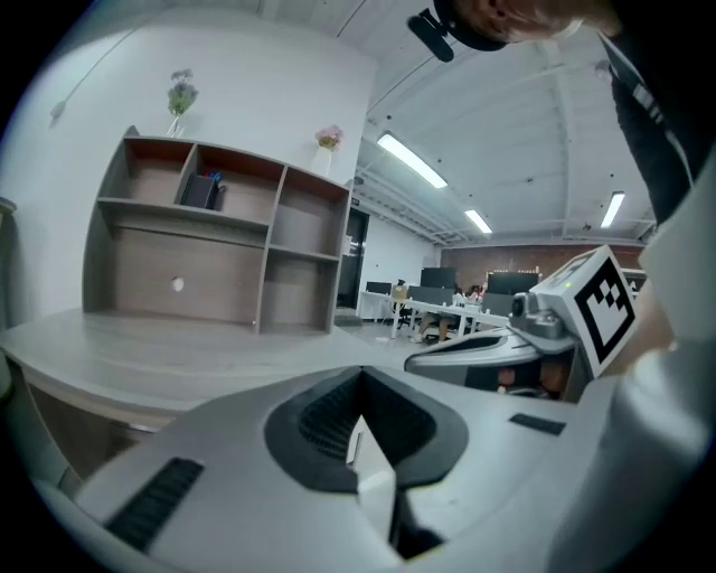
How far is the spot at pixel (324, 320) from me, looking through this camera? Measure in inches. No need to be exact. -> 17 inches
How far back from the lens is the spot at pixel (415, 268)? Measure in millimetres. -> 3246 millimetres
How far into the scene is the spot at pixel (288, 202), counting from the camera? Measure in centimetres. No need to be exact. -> 38 centimetres
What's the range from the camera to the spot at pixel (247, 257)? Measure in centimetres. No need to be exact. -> 35 centimetres
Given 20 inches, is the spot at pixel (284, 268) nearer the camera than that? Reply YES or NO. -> YES
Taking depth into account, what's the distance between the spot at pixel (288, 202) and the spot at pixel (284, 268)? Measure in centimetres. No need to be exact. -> 17 centimetres
